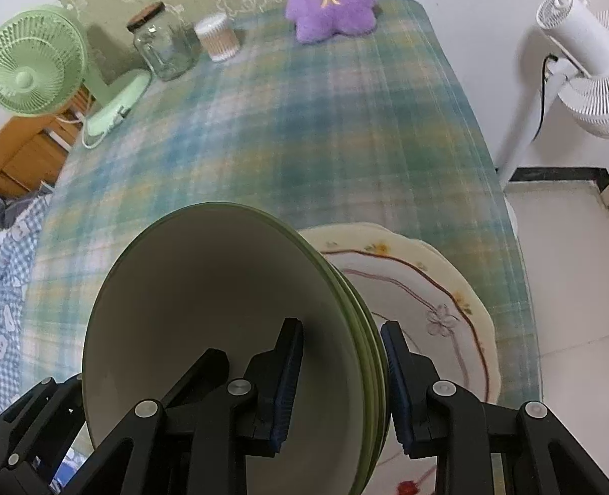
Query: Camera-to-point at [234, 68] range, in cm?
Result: Estimated at 41.1cm.
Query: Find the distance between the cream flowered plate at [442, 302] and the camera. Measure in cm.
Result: 16.8cm.
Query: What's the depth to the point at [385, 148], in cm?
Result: I'd say 28.0cm.
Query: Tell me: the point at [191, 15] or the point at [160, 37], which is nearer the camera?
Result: The point at [160, 37], by the look of it.
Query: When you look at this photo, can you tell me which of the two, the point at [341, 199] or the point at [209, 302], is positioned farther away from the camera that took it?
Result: That's the point at [341, 199].
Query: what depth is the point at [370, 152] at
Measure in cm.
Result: Depth: 28.3cm.
